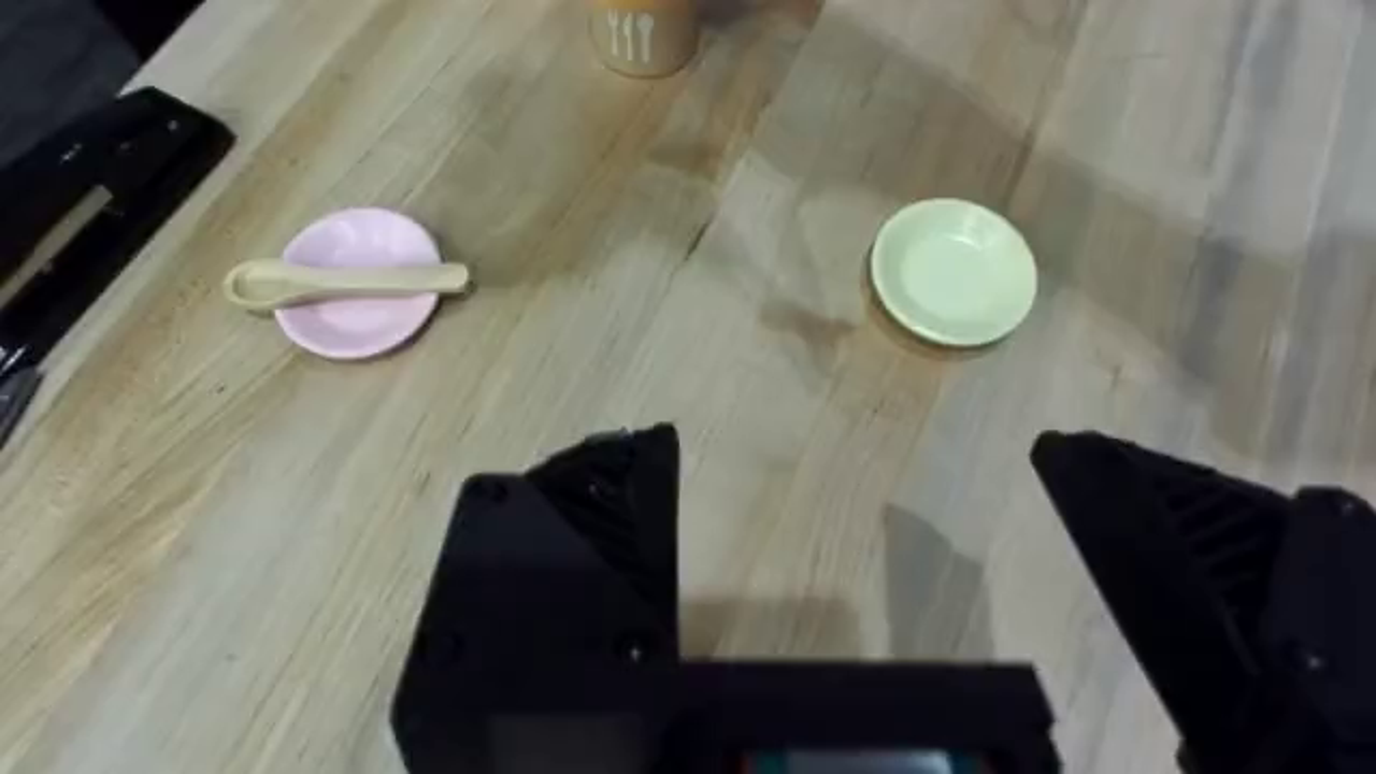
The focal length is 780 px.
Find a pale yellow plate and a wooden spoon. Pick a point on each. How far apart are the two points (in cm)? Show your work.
Pale yellow plate: pixel (953, 267), depth: about 38.5 cm
Wooden spoon: pixel (269, 287), depth: about 36.2 cm
Difference across the image: about 32.5 cm
Depth difference = 38.5 - 36.2 = 2.3 cm
Total distance = sqrt(difference across the image^2 + depth difference^2) = sqrt(32.5^2 + 2.3^2) = 32.6 cm
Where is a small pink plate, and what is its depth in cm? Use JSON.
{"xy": [351, 330], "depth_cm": 36.6}
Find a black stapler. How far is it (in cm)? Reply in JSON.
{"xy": [102, 181], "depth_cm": 36.0}
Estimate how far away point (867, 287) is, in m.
0.386
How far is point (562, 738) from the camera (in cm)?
11.5
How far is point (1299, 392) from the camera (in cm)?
37.1
